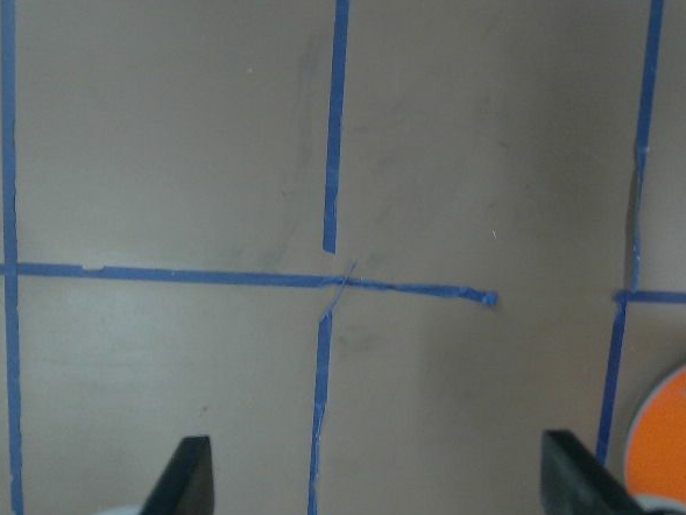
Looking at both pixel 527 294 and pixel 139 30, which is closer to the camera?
pixel 139 30

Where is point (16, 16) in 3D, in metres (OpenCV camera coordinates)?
(-0.238, -0.175, 0.385)

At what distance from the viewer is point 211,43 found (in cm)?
39.4

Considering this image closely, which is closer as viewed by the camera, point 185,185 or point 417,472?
point 185,185

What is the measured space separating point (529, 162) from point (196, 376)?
309mm

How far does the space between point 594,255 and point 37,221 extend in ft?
1.417

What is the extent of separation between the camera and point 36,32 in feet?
1.270

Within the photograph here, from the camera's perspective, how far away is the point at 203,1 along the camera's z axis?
0.390 meters

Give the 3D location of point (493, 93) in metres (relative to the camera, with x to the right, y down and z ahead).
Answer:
(0.113, -0.124, 0.409)

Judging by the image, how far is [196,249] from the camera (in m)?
0.414

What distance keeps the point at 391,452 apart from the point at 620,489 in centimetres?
34.7

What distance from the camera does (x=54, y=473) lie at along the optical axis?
43.3 centimetres

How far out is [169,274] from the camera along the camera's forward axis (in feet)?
1.363

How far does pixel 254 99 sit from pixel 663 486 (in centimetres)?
43.4

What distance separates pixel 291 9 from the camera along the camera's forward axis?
393mm

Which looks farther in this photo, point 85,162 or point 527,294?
point 527,294

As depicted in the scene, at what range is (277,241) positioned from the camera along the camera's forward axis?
1.366ft

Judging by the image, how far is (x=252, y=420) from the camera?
17.12 inches

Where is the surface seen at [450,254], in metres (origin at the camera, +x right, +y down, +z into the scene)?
(0.084, -0.002, 0.424)

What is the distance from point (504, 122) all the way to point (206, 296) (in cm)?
26.5

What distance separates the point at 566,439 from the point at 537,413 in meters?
0.333
